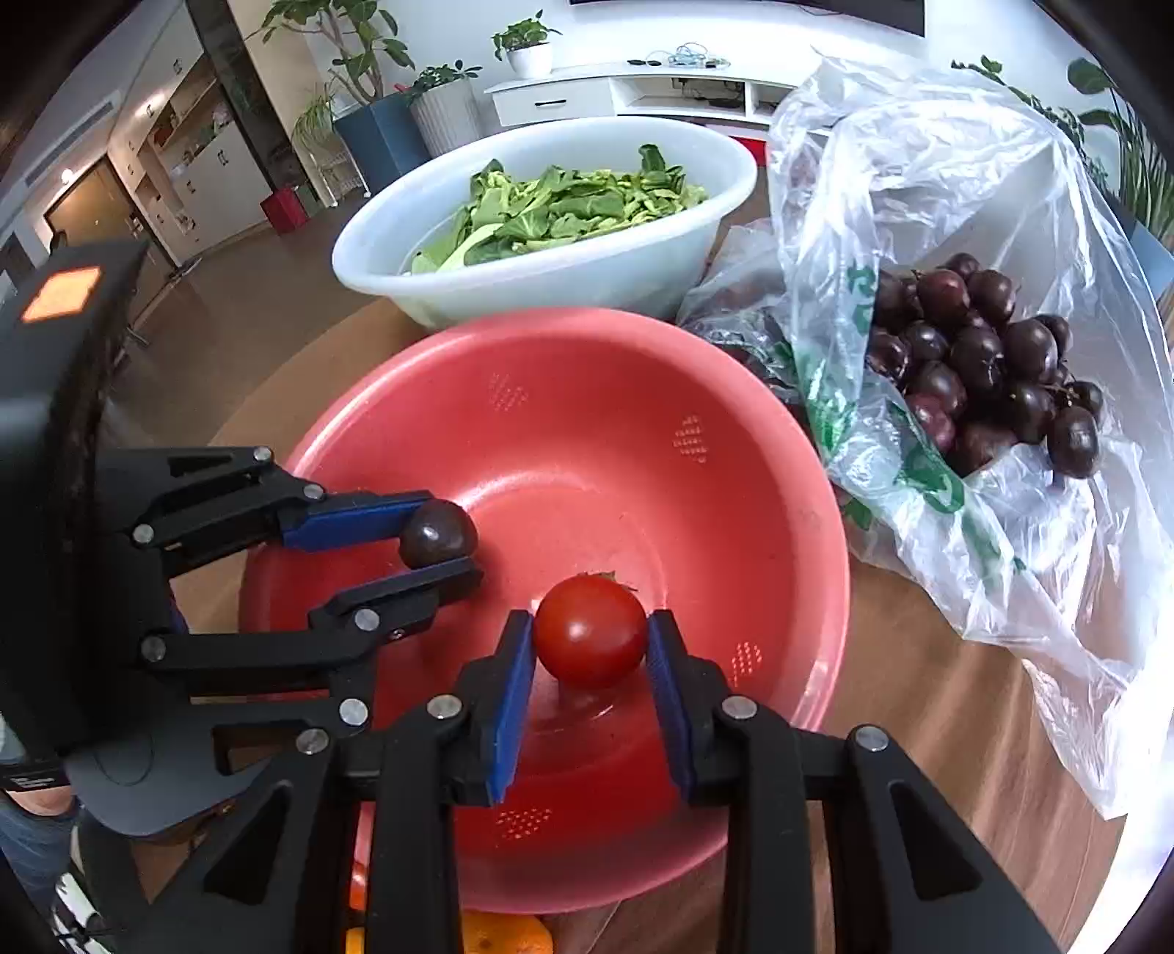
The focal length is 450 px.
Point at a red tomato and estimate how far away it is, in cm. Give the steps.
Pixel: (588, 624)
Edge pixels: (590, 575), (590, 689)
Size in pixels = 689 - 575 = 114 px
Actual size ≈ 3.1 cm
Distance = focal length * actual size / size in pixels = 450 * 3.1 / 114 = 12.2 cm
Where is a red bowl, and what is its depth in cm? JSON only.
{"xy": [596, 442], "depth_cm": 17.9}
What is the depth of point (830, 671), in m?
0.09
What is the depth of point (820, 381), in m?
0.12
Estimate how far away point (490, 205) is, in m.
0.23
